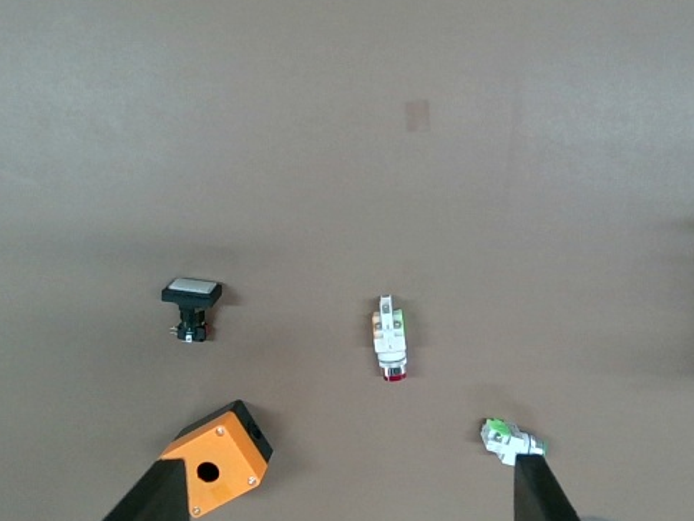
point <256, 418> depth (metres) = 0.598
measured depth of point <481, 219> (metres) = 0.547
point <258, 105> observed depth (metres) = 0.546
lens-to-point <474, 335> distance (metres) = 0.566
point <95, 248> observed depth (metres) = 0.581
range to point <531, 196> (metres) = 0.539
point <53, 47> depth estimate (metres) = 0.552
